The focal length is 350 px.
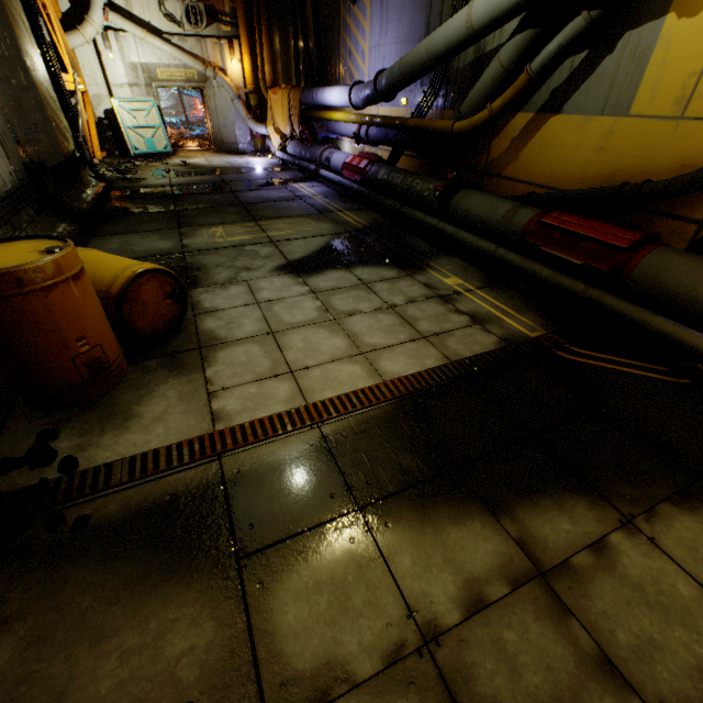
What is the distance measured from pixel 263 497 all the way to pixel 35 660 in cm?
120

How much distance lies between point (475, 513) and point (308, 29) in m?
17.4

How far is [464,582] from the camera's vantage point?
1.89 metres

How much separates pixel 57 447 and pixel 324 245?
15.7 ft

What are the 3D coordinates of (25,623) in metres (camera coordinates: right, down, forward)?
(-1.59, 1.33, 1.72)

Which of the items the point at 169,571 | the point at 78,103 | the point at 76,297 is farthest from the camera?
the point at 78,103

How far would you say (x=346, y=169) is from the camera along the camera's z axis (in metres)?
10.1

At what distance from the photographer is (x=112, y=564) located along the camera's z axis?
6.38ft

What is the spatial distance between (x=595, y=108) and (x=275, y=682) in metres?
7.30

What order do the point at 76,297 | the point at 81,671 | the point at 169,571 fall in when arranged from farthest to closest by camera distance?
the point at 76,297 > the point at 169,571 > the point at 81,671

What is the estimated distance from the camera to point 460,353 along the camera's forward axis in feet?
11.9

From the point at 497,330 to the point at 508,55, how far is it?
4.61m

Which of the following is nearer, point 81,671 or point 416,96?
point 81,671

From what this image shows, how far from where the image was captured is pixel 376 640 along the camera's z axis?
1.68 meters

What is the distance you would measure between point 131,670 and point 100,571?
55 cm

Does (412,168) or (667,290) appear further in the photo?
(412,168)

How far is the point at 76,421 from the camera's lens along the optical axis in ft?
9.16

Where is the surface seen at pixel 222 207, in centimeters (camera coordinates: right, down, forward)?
(-306, -343, 834)

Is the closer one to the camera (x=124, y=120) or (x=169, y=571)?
(x=169, y=571)

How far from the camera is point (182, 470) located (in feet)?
8.02

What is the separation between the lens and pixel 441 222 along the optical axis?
6410 millimetres

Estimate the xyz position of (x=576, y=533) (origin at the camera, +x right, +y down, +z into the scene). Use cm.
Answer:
(135, 109, 212)

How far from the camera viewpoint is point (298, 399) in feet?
9.94
